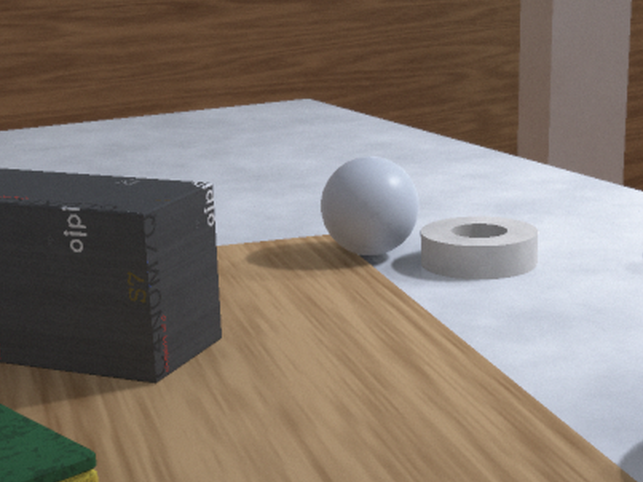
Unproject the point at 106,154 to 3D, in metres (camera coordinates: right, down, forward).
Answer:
(-0.178, -0.071, 1.070)

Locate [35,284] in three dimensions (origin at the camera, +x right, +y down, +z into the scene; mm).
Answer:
(-126, 19, 566)

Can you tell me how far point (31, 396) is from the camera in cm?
54.5

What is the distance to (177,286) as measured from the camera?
1.854 feet

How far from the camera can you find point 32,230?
0.559 meters

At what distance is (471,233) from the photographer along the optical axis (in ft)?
2.427

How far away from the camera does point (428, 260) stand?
2.340ft

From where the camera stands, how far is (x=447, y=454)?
1.558 ft

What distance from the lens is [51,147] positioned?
3.621 feet

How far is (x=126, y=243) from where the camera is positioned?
21.30 inches

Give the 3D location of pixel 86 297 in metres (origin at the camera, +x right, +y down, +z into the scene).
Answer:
(-0.102, 0.025, 0.556)

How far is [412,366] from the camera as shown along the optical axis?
566 millimetres
